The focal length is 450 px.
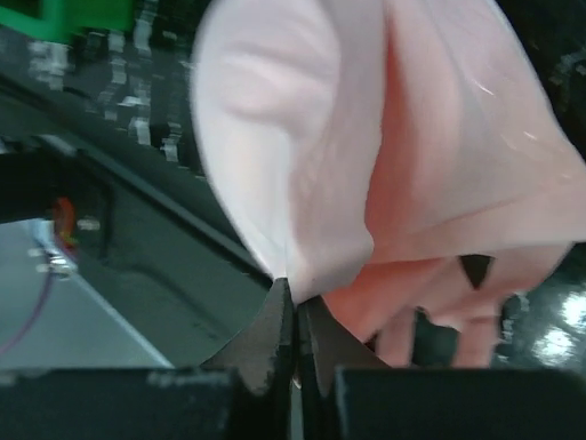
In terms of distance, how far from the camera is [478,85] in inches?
5.80

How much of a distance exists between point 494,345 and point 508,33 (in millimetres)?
131

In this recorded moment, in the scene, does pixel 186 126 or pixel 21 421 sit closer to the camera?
pixel 21 421

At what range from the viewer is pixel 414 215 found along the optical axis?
0.159m

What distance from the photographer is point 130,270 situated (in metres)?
0.379

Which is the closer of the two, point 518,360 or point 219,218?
point 518,360

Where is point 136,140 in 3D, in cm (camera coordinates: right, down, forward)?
(-12.0, -6.1, 34.6)

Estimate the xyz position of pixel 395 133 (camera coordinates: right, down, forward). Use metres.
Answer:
(0.036, -0.030, 0.155)

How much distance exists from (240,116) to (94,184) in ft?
0.935

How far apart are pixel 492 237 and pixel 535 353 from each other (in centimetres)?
6.9

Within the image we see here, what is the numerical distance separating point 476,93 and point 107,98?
302mm

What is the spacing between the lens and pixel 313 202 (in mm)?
128

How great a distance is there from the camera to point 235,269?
29.8 centimetres

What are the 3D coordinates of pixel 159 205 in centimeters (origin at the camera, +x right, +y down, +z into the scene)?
(-10.2, -1.1, 34.3)

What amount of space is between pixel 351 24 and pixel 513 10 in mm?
75

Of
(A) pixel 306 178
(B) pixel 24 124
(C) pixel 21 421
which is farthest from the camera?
(B) pixel 24 124

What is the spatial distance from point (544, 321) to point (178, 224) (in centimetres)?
24.3

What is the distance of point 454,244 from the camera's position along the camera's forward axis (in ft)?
0.529

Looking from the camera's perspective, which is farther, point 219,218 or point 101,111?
point 101,111

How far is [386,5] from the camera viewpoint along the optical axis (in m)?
0.150

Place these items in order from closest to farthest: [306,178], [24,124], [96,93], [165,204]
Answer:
[306,178] → [24,124] → [165,204] → [96,93]

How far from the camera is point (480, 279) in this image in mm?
190

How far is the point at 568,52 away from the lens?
164 millimetres
